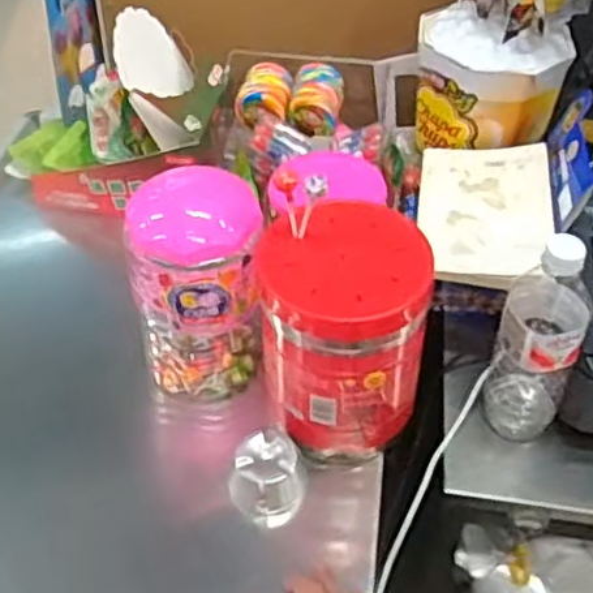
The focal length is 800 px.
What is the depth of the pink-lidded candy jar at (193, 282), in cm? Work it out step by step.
Edge pixels: (193, 165), (193, 398)
Physical size ~ 23.0 cm
Size in pixels = 398 - 165 = 233 px
Distance from the camera = focal length * physical size / size in pixels = 800 * 23.0 / 233 = 79.0 cm
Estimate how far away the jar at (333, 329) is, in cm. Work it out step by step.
Edge pixels: (343, 200), (343, 456)
Physical size ~ 23.7 cm
Size in pixels = 456 - 200 = 256 px
Distance from the camera = focal length * physical size / size in pixels = 800 * 23.7 / 256 = 74.1 cm
